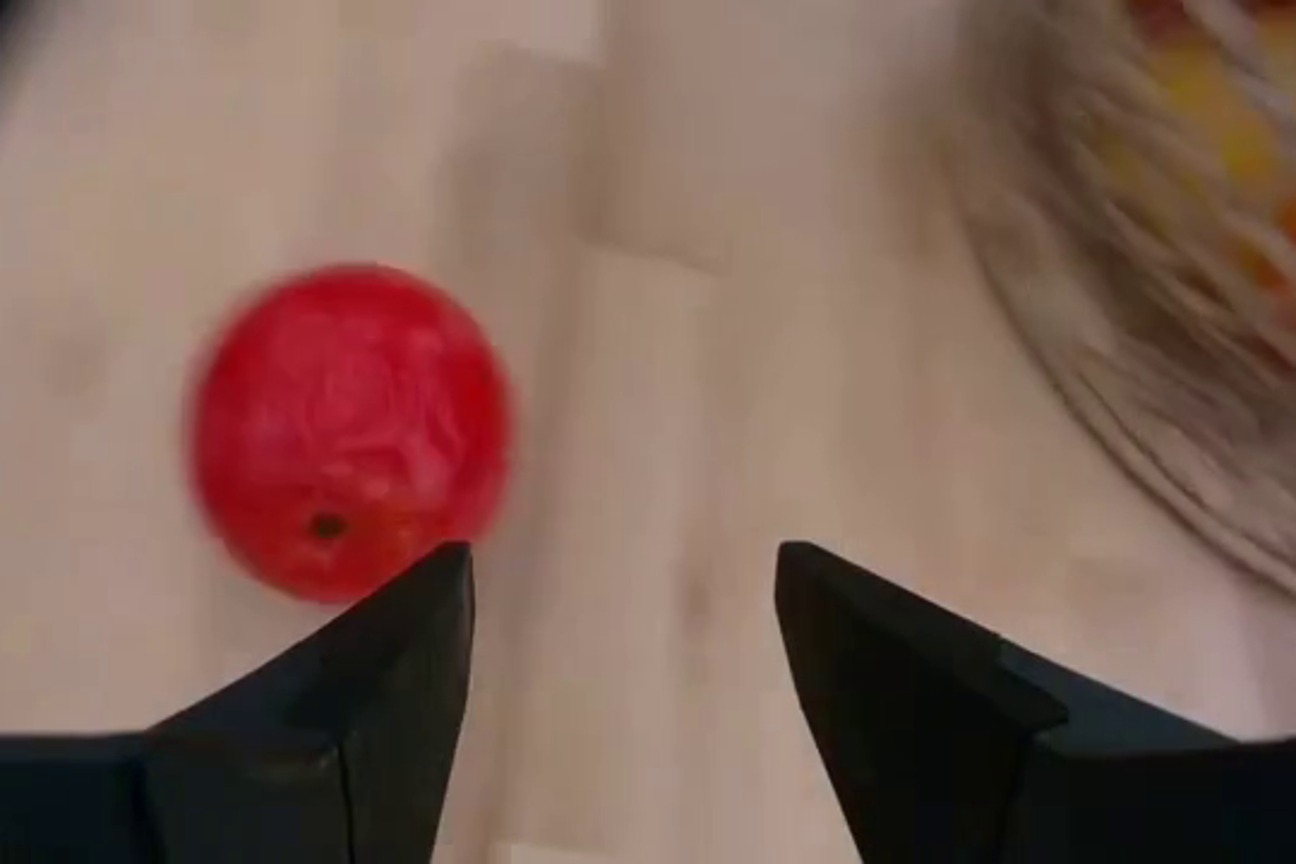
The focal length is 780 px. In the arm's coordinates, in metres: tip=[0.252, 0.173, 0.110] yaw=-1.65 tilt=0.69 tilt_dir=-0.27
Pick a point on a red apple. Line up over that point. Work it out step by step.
Red apple: at (349, 433)
Where the gripper would land: (535, 632)
Offset right in the image ≈ -0.048 m
Offset up in the image ≈ 0.033 m
Image right, in the arm's axes = (cos(yaw), sin(yaw)) = (cos(-1.65), sin(-1.65)) = (-0.079, -0.997)
Image up, in the arm's axes = (-sin(yaw), cos(yaw)) = (0.997, -0.079)
Move = offset right × image right + offset up × image up = -0.048 × (-0.079, -0.997) + 0.033 × (0.997, -0.079) = (0.037, 0.045) m
Goal = tip + move = (0.252, 0.173) + (0.037, 0.045) = (0.289, 0.218) m
Distance to move = √(0.037² + 0.045²) = 0.058 m
Already lined up (within 0.02 m)? 0.058 ≥ 0.02, so no
